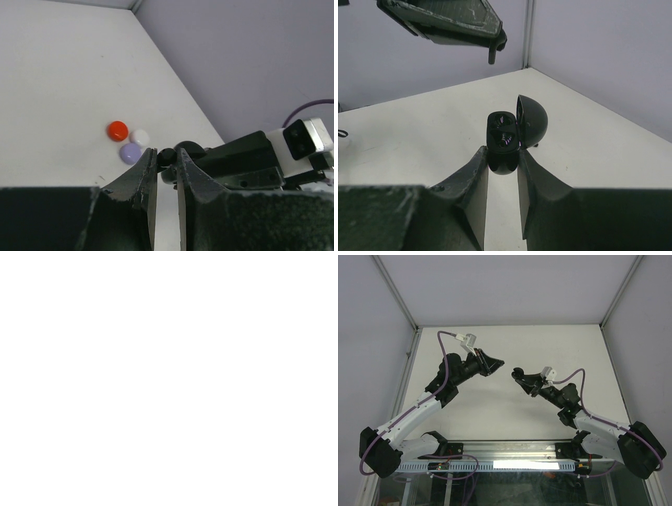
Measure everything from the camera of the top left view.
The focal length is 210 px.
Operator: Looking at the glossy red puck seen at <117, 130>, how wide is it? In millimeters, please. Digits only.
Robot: 49
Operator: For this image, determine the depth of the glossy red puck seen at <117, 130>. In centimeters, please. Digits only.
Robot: 46.9
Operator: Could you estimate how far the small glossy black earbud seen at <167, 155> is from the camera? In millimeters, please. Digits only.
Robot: 139
